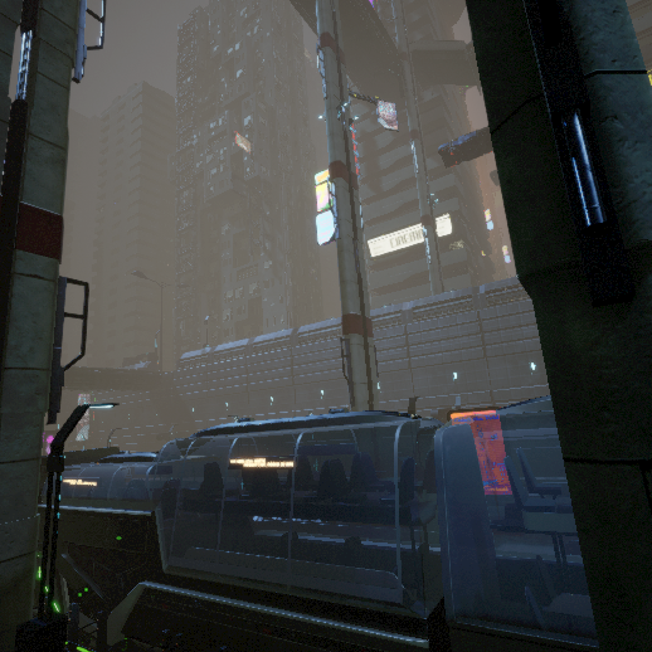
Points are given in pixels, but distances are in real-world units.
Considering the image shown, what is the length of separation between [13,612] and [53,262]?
6985mm

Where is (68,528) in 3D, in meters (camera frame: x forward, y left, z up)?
(11.63, 7.04, -5.56)

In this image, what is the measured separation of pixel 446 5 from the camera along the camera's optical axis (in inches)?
2313

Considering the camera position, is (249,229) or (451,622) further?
(249,229)

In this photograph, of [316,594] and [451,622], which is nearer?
[451,622]

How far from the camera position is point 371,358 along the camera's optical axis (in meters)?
21.7

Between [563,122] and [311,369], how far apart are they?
36.3 m

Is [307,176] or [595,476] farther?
[307,176]

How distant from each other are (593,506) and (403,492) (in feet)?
18.1

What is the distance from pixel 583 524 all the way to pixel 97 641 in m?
11.3

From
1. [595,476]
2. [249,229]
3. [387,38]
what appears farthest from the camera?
[249,229]

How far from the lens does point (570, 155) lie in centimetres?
164

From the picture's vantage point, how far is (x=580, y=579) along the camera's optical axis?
6909mm

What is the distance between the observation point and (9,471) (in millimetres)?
8296

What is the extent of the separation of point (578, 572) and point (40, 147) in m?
14.3

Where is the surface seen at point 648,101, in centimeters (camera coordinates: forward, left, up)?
(185, -157, 109)

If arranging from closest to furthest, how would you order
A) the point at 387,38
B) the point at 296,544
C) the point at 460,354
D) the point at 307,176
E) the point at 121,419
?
the point at 296,544, the point at 460,354, the point at 387,38, the point at 121,419, the point at 307,176

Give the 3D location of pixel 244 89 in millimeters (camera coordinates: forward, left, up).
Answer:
(69697, 13649, 40457)

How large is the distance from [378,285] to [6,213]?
41.4 metres

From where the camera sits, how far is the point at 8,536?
26.4ft

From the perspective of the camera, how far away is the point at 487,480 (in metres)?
26.6

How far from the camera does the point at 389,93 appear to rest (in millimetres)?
46567

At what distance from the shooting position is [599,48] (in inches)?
75.2
